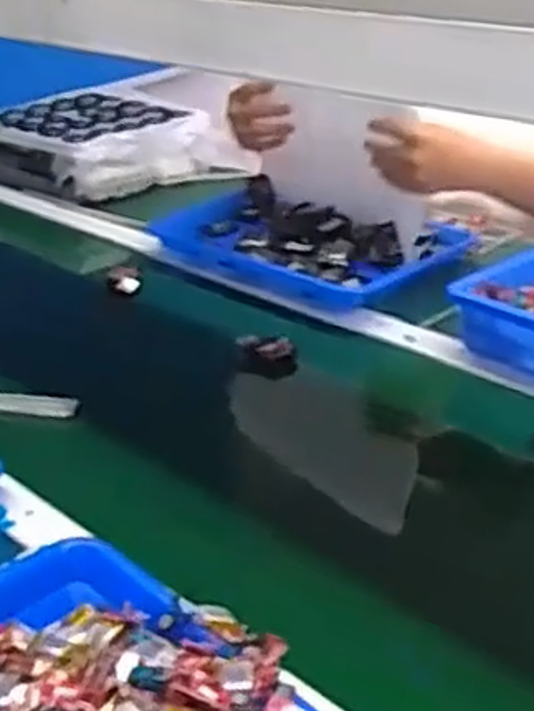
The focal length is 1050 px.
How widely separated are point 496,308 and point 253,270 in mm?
292

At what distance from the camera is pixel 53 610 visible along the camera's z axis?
695mm

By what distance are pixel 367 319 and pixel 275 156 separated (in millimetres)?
294

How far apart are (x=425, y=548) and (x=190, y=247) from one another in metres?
0.71

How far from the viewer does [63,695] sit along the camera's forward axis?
0.53 m

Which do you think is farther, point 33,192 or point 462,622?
point 462,622

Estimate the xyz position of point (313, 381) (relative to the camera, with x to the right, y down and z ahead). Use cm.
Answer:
(5.3, 2.7, 128.4)

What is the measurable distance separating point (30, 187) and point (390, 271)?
58.0cm

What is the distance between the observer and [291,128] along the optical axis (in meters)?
1.22

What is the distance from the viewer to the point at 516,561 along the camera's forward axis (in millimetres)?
1612

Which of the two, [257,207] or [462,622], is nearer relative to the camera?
[257,207]

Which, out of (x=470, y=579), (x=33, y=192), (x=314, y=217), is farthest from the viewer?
(x=470, y=579)

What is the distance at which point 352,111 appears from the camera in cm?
113.1

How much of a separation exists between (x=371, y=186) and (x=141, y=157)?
15.45 inches

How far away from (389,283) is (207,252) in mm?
206

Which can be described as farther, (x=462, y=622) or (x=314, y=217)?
(x=462, y=622)

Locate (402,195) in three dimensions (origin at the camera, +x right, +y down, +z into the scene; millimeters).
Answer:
(142, -169, 1110)

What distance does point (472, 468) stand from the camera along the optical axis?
1626 millimetres

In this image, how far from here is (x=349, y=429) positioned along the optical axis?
4.178 feet

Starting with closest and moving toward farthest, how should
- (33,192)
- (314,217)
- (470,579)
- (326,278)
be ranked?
(326,278)
(314,217)
(33,192)
(470,579)

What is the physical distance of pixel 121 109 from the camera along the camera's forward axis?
1512mm

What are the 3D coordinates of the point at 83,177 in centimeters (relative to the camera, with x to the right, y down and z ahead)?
(-24.3, -23.5, 136.3)

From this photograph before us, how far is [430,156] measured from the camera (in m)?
1.07
